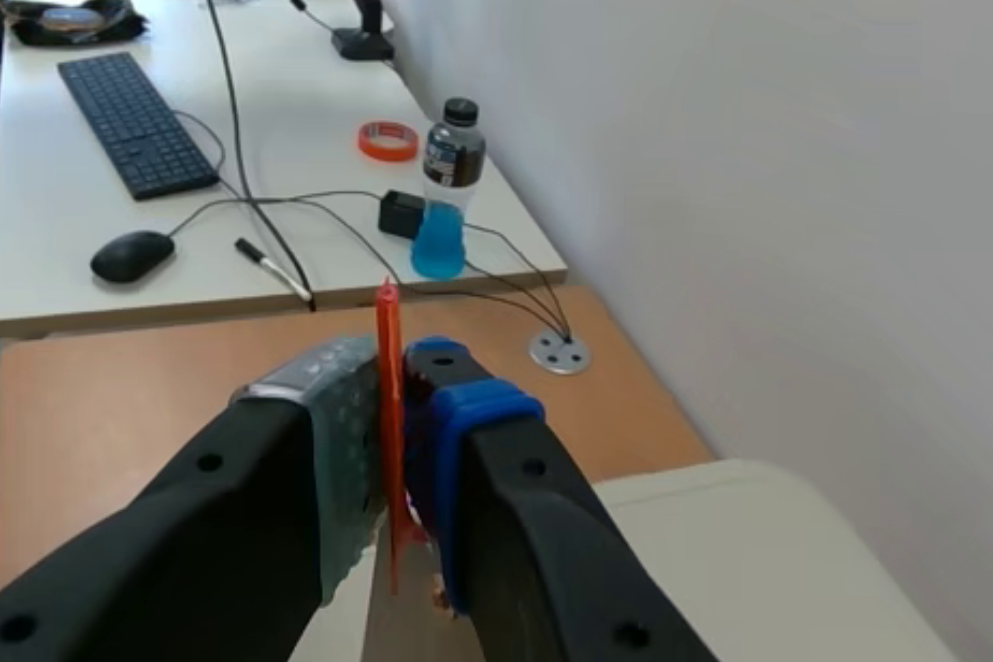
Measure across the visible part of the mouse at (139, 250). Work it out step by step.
Physical span ~ 9.1 cm
Edge pixels: (99, 277), (164, 234)
Span in pixels = sqrt((164 - 99)**2 + (277 - 234)**2) = 78 px
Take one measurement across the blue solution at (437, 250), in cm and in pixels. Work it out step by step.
Physical span ~ 9.3 cm
Edge pixels: (437, 203), (437, 278)
Span in pixels = 278 - 203 = 75 px
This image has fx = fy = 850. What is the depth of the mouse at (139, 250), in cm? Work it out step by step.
Distance from the camera = focal length * physical span / span in pixels = 850 * 9.1 / 78 = 99.2 cm
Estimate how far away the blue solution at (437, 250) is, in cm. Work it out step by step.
Distance from the camera = focal length * physical span / span in pixels = 850 * 9.3 / 75 = 105.4 cm
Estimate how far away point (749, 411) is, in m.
0.859
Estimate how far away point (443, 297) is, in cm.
104.5
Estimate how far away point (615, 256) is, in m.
1.049
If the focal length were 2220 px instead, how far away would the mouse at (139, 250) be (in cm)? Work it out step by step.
Distance from the camera = focal length * physical span / span in pixels = 2220 * 9.1 / 78 = 259.0 cm
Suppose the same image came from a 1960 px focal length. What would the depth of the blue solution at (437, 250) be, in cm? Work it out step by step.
Distance from the camera = focal length * physical span / span in pixels = 1960 * 9.3 / 75 = 243.0 cm
